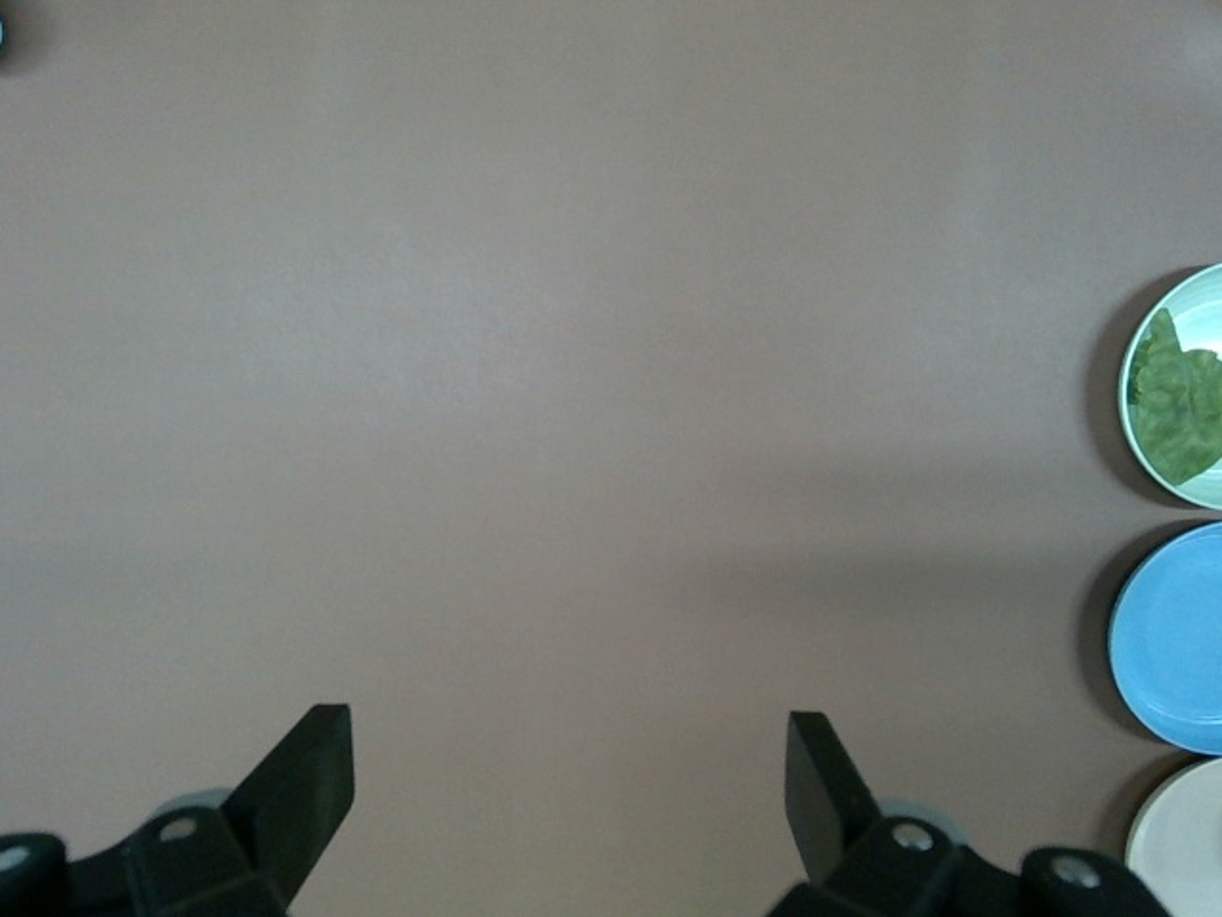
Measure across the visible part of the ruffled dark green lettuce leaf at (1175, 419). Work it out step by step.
True size ≈ 12.3 cm
Edges: (1175, 329), (1175, 484)
Size in pixels = 484 - 329 = 155 px
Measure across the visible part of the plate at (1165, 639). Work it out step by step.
True size ≈ 15.6 cm
Edges: (1165, 545), (1165, 738)
Size in pixels = 738 - 545 = 193 px
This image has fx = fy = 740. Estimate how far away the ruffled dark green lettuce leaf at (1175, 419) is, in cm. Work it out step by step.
Distance from the camera = focal length · true size / size in pixels = 740 · 12.3 / 155 = 58.7 cm
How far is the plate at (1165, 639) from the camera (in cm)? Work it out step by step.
Distance from the camera = focal length · true size / size in pixels = 740 · 15.6 / 193 = 59.8 cm
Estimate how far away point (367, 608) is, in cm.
62.1
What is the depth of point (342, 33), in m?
0.581
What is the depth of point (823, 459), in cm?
60.7
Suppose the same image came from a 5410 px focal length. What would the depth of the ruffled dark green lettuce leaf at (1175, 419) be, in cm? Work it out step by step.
Distance from the camera = focal length · true size / size in pixels = 5410 · 12.3 / 155 = 429.3 cm
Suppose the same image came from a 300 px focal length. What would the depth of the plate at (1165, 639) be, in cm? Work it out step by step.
Distance from the camera = focal length · true size / size in pixels = 300 · 15.6 / 193 = 24.2 cm
